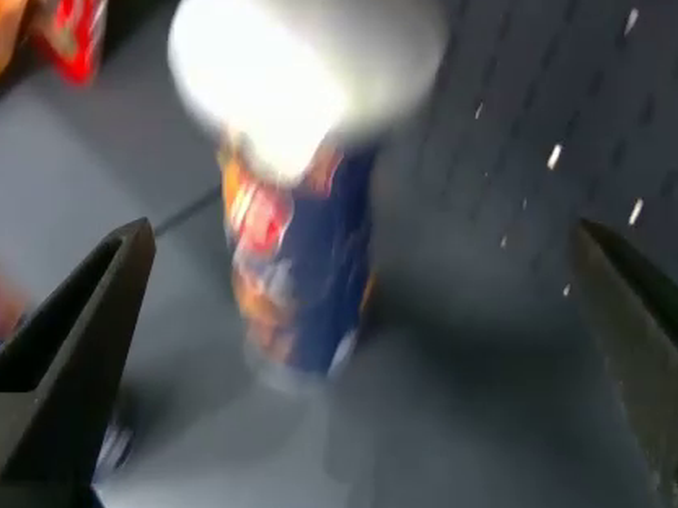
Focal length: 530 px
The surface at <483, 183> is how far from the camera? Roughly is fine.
Roughly 33 centimeters from the viewpoint.
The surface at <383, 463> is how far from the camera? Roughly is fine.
Roughly 28 centimeters from the viewpoint.
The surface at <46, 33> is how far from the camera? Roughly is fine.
Roughly 40 centimeters from the viewpoint.
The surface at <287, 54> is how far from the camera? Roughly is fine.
Roughly 12 centimeters from the viewpoint.
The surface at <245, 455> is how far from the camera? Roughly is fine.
Roughly 28 centimeters from the viewpoint.
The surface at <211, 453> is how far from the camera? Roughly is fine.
Roughly 28 centimeters from the viewpoint.
